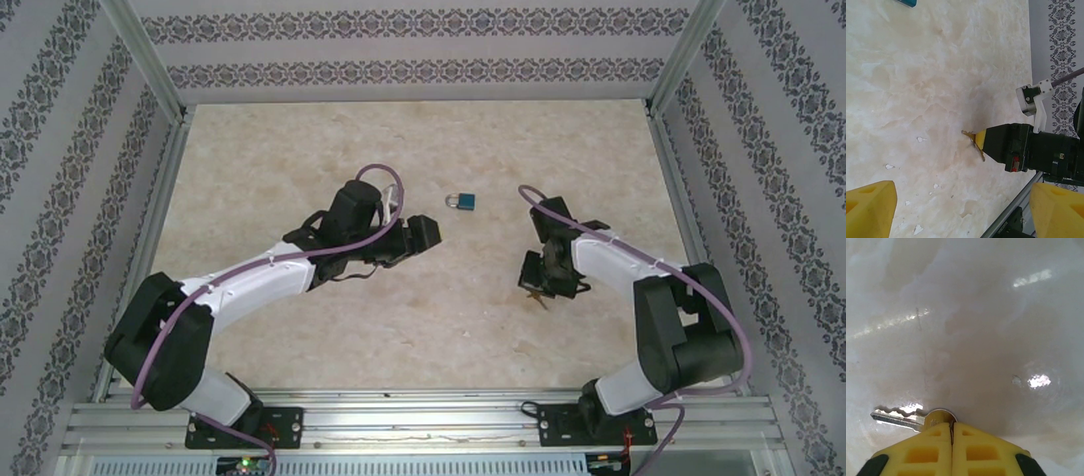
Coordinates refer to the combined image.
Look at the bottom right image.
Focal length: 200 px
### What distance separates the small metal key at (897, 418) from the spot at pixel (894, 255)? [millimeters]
74mm.

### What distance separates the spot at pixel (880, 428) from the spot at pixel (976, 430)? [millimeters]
52mm.

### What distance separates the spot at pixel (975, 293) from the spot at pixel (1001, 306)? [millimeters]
11mm.

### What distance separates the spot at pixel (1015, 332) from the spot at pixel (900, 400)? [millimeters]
61mm.

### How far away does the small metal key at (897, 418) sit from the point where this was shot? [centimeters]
9.6cm.

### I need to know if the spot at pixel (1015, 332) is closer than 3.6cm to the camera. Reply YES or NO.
NO.

